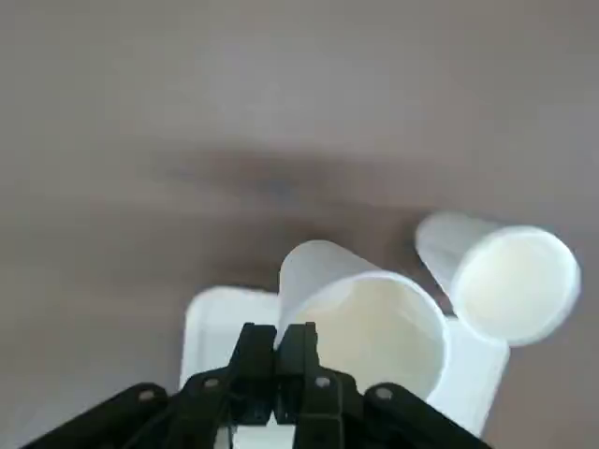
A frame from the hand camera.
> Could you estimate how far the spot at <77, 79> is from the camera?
approx. 0.278 meters
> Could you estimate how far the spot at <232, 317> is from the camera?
approx. 0.330 meters
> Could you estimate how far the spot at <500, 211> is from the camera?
approx. 0.322 meters
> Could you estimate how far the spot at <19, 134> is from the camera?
approx. 0.286 meters
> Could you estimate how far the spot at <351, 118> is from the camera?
approx. 0.296 meters
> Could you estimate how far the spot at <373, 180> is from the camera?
approx. 0.309 meters
